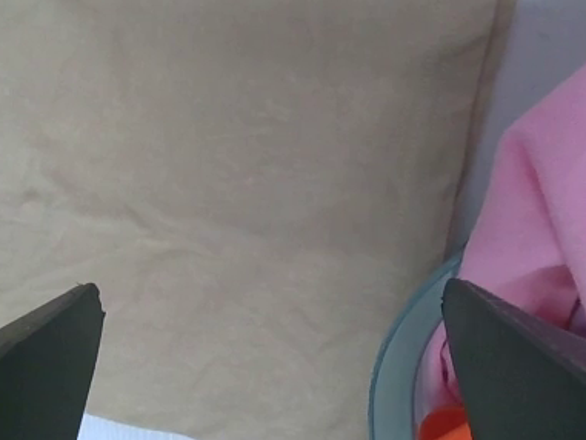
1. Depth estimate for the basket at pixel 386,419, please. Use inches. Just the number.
8.3
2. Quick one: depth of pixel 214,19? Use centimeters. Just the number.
24.2
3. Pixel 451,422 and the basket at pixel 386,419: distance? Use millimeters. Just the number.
26
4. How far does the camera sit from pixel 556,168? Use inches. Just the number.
6.3
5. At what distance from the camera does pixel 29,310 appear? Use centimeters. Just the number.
30.1
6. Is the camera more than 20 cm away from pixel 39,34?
yep
